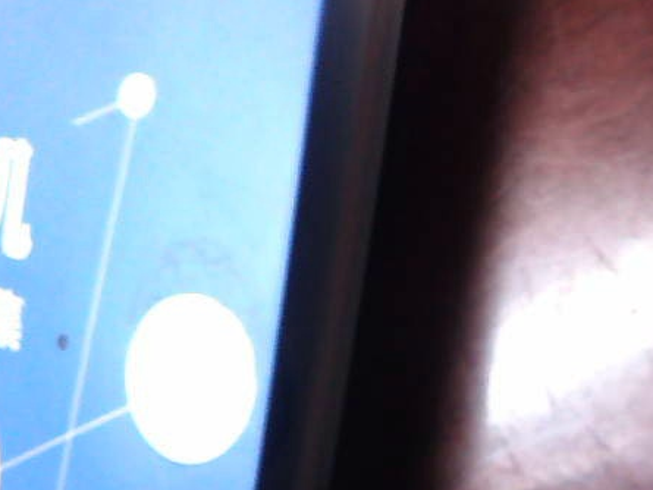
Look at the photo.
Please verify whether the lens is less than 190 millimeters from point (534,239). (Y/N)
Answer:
Y
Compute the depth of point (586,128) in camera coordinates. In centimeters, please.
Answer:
8.8 centimeters
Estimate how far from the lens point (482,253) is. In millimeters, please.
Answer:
95 millimeters
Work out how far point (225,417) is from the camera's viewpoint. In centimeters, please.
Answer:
7.9 centimeters
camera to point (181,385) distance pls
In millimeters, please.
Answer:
83 millimeters
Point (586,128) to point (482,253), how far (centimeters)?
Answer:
2.2 centimeters
